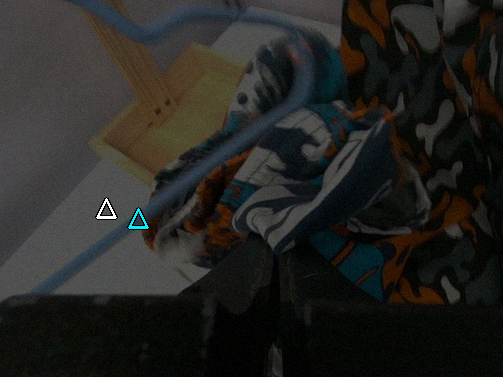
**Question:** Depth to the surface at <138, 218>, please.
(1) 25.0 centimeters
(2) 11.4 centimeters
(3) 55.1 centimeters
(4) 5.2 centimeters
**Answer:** 3

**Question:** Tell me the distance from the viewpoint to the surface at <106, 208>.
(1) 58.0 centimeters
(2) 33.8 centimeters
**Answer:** 1

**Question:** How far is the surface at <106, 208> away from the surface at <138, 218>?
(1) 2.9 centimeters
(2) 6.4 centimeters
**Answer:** 2

